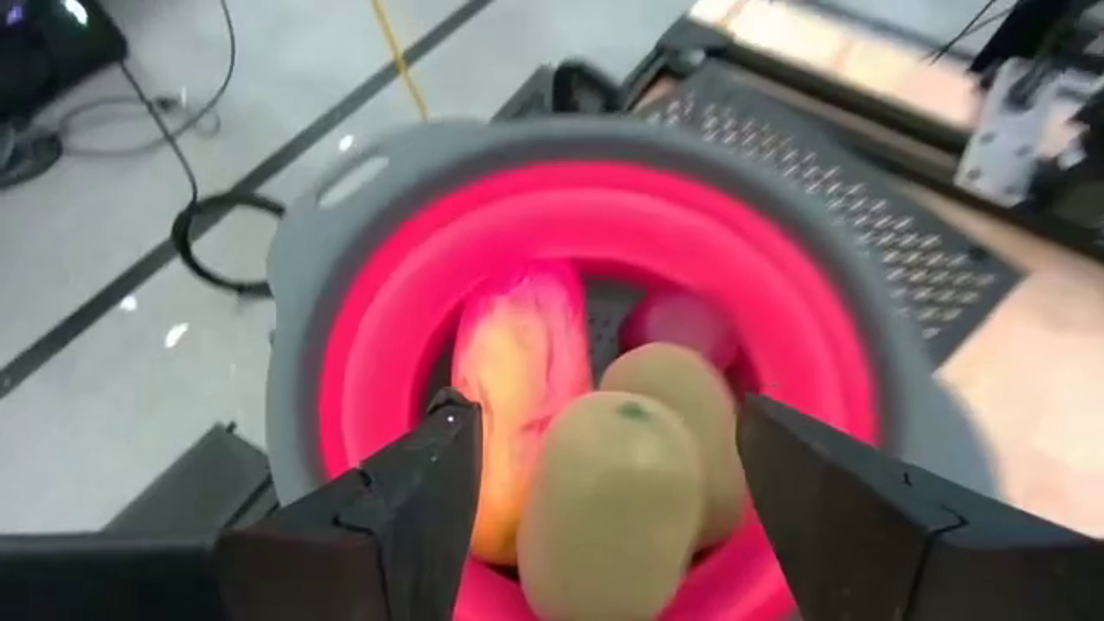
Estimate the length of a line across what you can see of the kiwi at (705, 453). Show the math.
Real size ≈ 5.9 cm
Edge pixels: (640, 348), (742, 512)
Size in the image = sqrt((742 - 640)^2 + (512 - 348)^2) = 193 px
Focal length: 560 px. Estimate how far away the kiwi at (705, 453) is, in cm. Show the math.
Distance = focal length * real size / size in the image = 560 * 5.9 / 193 = 17.1 cm
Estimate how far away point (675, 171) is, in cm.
22.0
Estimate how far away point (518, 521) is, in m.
0.18
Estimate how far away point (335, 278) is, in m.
0.18
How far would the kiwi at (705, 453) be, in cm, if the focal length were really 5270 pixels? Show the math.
Distance = focal length * real size / size in the image = 5270 * 5.9 / 193 = 161.1 cm
